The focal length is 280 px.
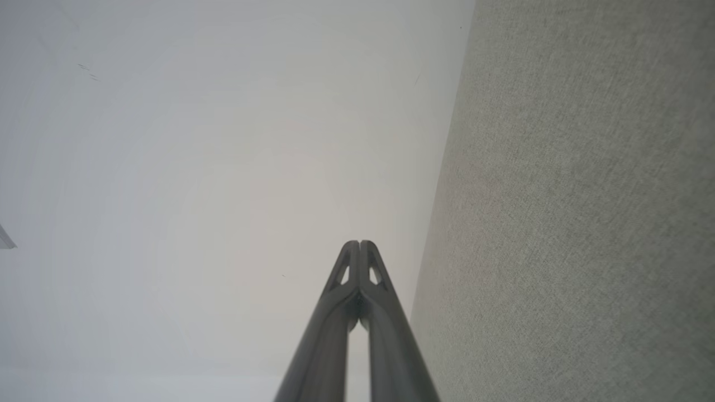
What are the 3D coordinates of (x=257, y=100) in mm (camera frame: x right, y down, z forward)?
(-174, -178, 488)

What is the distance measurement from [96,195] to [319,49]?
513 millimetres

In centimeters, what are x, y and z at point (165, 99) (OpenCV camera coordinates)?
(-32.5, -17.3, 46.2)

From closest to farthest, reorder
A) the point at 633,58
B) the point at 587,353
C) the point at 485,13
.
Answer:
the point at 633,58, the point at 587,353, the point at 485,13

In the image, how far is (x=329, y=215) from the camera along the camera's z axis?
59.4 centimetres

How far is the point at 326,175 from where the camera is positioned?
55.8cm

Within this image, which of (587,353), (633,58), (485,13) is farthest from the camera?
(485,13)

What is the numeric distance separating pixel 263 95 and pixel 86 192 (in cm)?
39.9

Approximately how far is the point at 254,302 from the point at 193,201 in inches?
11.43

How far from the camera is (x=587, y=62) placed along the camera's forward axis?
140 millimetres

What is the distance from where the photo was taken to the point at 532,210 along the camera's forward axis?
182 mm

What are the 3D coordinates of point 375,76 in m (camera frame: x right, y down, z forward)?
(0.035, -0.228, 0.506)

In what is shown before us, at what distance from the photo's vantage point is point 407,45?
0.487 m

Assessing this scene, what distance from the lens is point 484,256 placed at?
0.798 feet

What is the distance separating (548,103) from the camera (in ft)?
0.550

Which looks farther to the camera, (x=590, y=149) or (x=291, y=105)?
(x=291, y=105)

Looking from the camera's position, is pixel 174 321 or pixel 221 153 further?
pixel 174 321

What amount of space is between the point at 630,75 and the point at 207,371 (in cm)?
102.0

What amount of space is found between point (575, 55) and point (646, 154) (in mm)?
71

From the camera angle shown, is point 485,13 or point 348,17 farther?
point 348,17

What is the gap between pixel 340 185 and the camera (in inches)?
22.42

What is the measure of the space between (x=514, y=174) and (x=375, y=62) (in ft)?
1.261

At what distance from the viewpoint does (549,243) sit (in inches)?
6.54
